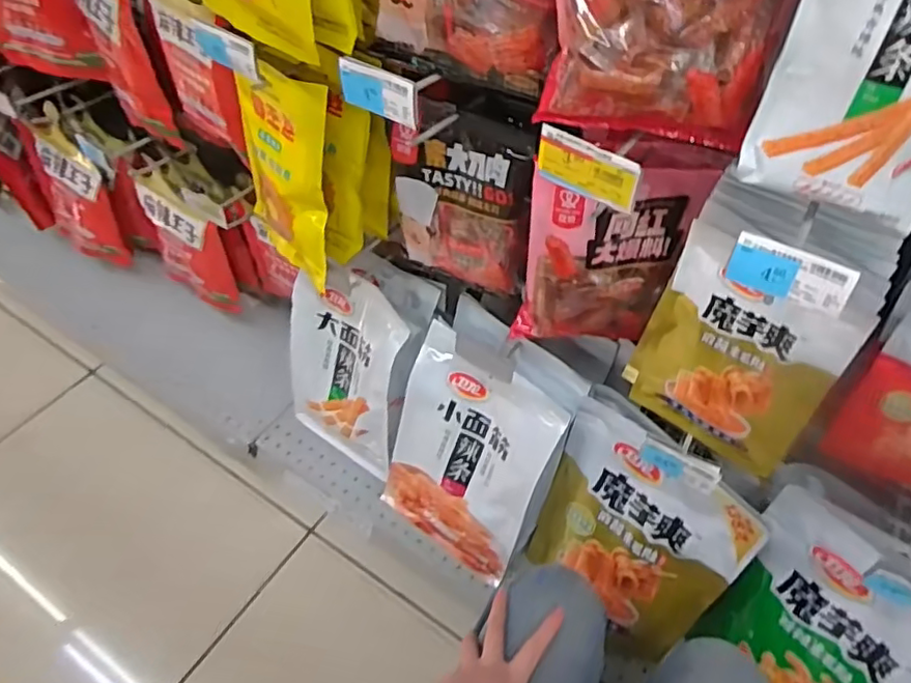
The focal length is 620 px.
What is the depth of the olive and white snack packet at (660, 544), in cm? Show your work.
Endpoints: (578, 406), (750, 561)
True size ≈ 30.6 cm
Size in pixels = √((750 − 578)² + (561 − 406)²) = 232 px
Depth = focal length × true size ÷ size in pixels = 620 × 30.6 ÷ 232 = 81.8 cm
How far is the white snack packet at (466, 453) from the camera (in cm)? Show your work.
Endpoints: (510, 341), (441, 546)
True size ≈ 30.3 cm
Size in pixels = √((510 − 441)² + (546 − 341)²) = 216 px
Depth = focal length × true size ÷ size in pixels = 620 × 30.3 ÷ 216 = 87.0 cm
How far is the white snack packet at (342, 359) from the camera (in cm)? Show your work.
Endpoints: (301, 272), (382, 479)
True size ≈ 33.8 cm
Size in pixels = √((382 − 301)² + (479 − 272)²) = 222 px
Depth = focal length × true size ÷ size in pixels = 620 × 33.8 ÷ 222 = 94.4 cm
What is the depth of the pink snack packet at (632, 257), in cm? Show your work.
Endpoints: (533, 179), (719, 179)
True size ≈ 19.9 cm
Size in pixels = 719 − 533 = 186 px
Depth = focal length × true size ÷ size in pixels = 620 × 19.9 ÷ 186 = 66.3 cm
